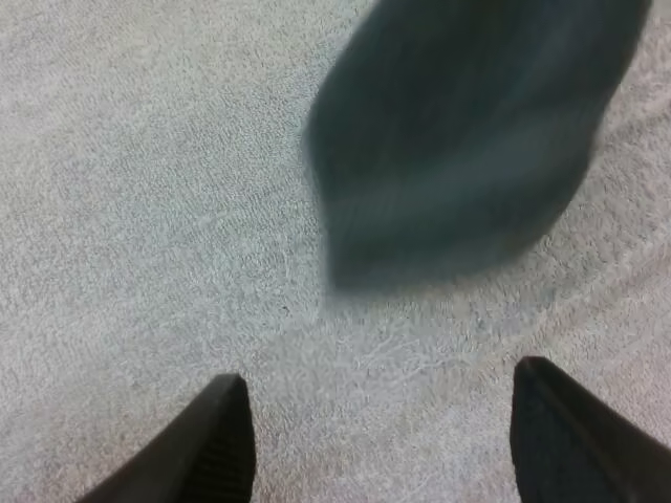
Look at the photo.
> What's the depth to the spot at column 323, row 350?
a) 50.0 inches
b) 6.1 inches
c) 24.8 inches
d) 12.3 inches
d
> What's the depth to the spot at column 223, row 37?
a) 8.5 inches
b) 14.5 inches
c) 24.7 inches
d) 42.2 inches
b
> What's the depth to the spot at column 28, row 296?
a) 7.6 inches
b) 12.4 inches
b
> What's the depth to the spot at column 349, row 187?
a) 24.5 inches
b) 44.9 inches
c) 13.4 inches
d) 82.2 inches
c
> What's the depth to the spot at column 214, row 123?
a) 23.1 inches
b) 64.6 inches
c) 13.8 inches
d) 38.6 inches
c
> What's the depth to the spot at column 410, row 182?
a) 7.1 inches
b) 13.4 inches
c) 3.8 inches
b
